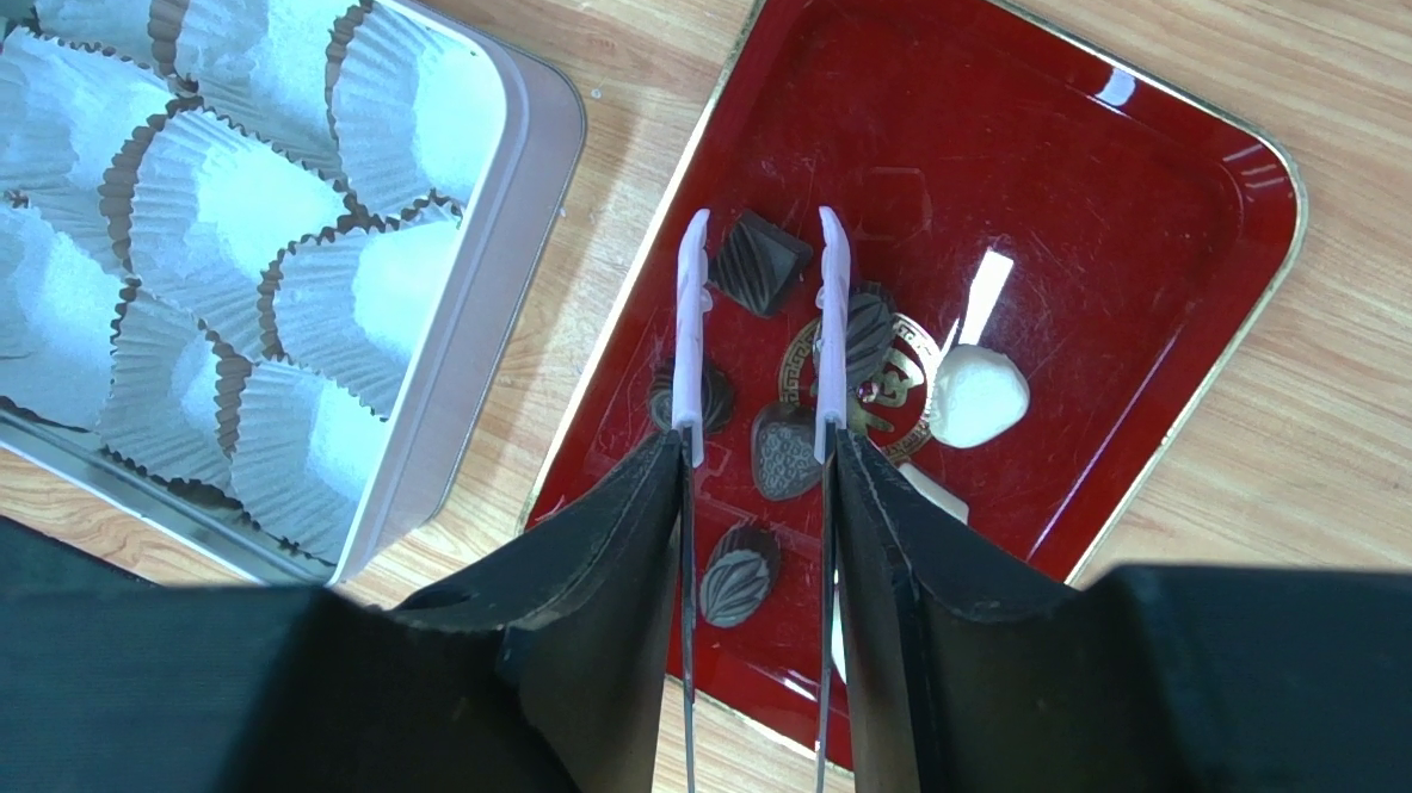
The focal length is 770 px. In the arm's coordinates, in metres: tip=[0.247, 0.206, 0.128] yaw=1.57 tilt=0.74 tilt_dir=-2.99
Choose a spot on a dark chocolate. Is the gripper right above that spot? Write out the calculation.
Dark chocolate: at (760, 260)
Spot straight below the gripper: (800, 361)
Offset right in the picture ~ -0.011 m
Offset up in the picture ~ 0.034 m
Picture right, in the arm's axes = (cos(yaw), sin(yaw)) = (cos(1.57), sin(1.57)) = (0.001, 1.000)
Picture up, in the arm's axes = (-sin(yaw), cos(yaw)) = (-1.000, 0.001)
Move = offset right * picture right + offset up * picture up = -0.011 * (0.001, 1.000) + 0.034 * (-1.000, 0.001) = (-0.034, -0.011) m
Target = tip + move = (0.247, 0.206) + (-0.034, -0.011) = (0.213, 0.195) m
Distance to move = sqrt((-0.034)**2 + (-0.011)**2) = 0.036 m
Lined up (within 0.02 m)? 0.036 >= 0.02, so no
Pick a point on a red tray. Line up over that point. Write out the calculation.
Red tray: at (914, 109)
Spot straight below the gripper: (800, 361)
Offset right in the picture ~ 0.036 m
Offset up in the picture ~ 0.080 m
Picture right, in the arm's axes = (cos(yaw), sin(yaw)) = (cos(1.57), sin(1.57)) = (0.001, 1.000)
Picture up, in the arm's axes = (-sin(yaw), cos(yaw)) = (-1.000, 0.001)
Move = offset right * picture right + offset up * picture up = 0.036 * (0.001, 1.000) + 0.080 * (-1.000, 0.001) = (-0.080, 0.036) m
Target = tip + move = (0.247, 0.206) + (-0.080, 0.036) = (0.167, 0.242) m
Distance to move = sqrt((-0.080)**2 + 0.036**2) = 0.088 m
Already lined up (within 0.02 m)? 0.088 >= 0.02, so no
